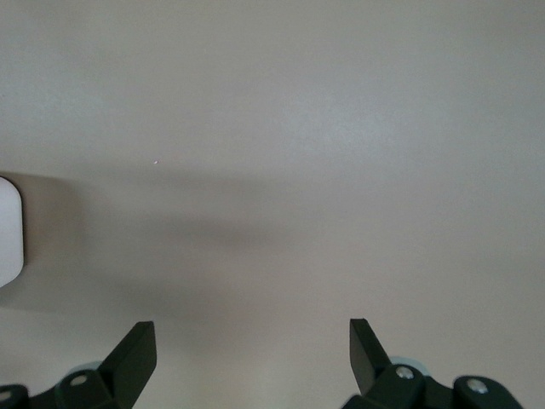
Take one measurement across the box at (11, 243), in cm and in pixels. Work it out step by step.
Real size: about 16.8 cm
Endpoints: (11, 183), (11, 280)
Size in the image = 280 - 183 = 97 px
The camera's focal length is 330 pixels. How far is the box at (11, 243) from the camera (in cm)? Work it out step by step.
Depth = focal length * real size / size in the image = 330 * 16.8 / 97 = 57.2 cm
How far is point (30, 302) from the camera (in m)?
0.61
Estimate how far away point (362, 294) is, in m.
0.59
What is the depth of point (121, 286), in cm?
60.4
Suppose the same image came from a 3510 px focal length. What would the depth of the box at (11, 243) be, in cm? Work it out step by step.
Depth = focal length * real size / size in the image = 3510 * 16.8 / 97 = 607.9 cm
